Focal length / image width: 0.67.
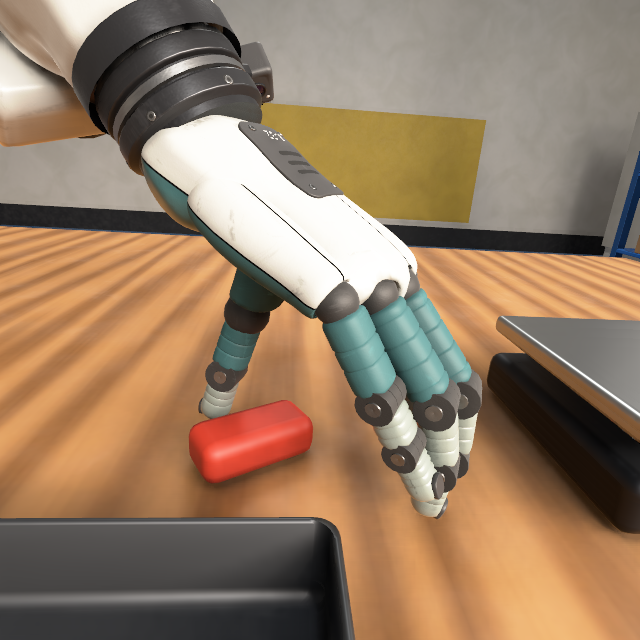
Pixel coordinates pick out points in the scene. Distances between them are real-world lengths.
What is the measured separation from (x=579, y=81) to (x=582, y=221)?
174.1cm

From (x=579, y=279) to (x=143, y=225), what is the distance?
564.5 centimetres

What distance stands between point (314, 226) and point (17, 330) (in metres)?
0.331

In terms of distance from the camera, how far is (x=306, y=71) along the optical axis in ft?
16.740

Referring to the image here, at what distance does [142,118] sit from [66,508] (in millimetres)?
160

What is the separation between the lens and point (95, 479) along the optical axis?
202mm

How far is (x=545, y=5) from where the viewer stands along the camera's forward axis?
5045 mm

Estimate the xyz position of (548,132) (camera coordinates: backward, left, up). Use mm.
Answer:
(-5520, -2902, 2382)

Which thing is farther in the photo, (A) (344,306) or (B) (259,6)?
(B) (259,6)

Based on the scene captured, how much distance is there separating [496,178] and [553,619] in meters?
6.257

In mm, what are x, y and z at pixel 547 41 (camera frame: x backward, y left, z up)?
(-5172, -2708, 3315)

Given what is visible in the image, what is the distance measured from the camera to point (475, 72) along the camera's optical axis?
523.0 centimetres

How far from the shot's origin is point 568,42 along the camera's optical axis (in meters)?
5.191

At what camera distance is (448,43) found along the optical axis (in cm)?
510.7

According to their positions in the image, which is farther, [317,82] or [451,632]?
[317,82]

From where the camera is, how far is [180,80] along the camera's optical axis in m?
0.146

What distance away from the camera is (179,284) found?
522mm

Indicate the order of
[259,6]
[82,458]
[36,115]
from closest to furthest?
[36,115]
[82,458]
[259,6]

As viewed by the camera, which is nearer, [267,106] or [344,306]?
[344,306]

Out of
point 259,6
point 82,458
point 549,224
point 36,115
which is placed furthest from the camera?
point 549,224

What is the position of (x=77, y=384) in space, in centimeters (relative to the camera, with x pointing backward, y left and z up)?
(-28.3, 15.8, -4.2)

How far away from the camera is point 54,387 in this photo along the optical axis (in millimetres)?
278

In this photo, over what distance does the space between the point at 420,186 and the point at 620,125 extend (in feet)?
8.703
